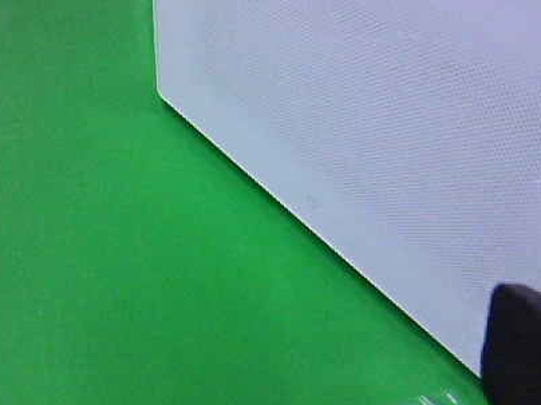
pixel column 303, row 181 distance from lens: 16.5 inches.
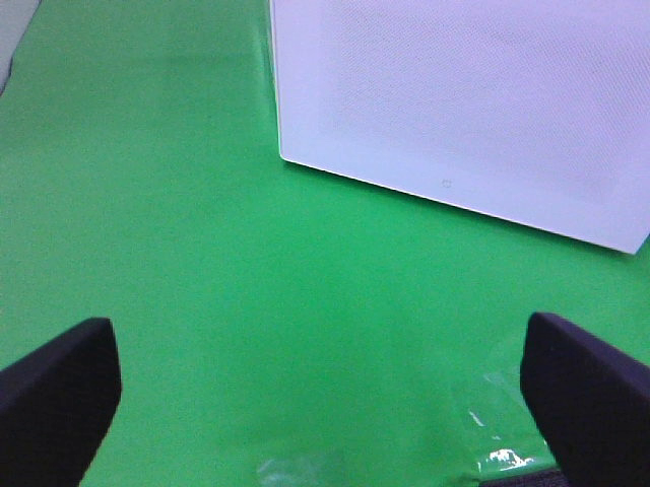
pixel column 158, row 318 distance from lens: 16.8 inches.
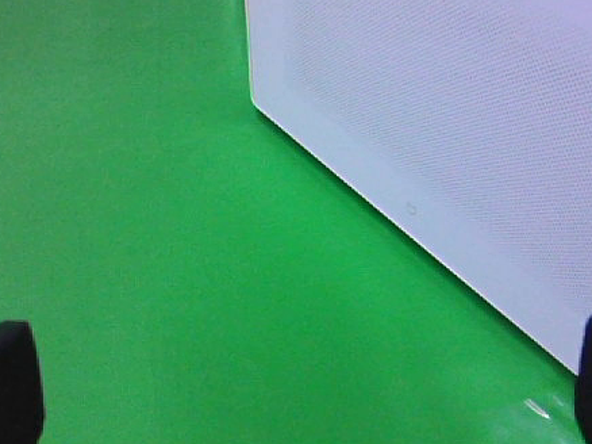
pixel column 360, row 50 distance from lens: 15.9 inches.
